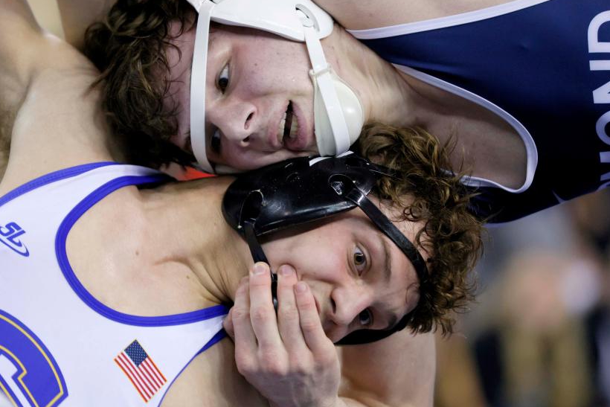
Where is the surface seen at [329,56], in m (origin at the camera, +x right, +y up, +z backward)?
(0.07, 0.42, -4.33)

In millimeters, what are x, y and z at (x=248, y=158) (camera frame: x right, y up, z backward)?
(-161, 128, -4253)

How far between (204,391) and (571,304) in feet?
12.3

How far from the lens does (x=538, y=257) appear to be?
24.9ft

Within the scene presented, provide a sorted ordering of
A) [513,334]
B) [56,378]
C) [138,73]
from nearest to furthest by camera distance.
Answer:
[56,378]
[138,73]
[513,334]

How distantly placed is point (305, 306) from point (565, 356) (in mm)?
3754

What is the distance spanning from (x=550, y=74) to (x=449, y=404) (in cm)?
305

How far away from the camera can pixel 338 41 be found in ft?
14.7

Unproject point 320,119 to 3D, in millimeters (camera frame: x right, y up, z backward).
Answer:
(44, 232, -4153)

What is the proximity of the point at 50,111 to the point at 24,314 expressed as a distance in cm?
92

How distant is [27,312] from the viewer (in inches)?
141

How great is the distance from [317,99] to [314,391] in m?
0.87

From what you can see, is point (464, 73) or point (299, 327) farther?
point (464, 73)

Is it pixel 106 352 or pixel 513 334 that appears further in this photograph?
pixel 513 334

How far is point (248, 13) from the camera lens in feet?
13.8

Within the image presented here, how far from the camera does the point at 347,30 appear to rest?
4.54 metres

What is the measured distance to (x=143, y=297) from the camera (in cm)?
392

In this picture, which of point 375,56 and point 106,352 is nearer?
point 106,352

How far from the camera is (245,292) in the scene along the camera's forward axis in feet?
12.6

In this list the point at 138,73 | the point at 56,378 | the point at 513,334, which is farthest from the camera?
the point at 513,334

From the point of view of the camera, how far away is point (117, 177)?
13.9ft

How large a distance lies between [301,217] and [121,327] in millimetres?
539

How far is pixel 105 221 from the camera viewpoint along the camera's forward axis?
13.3 feet
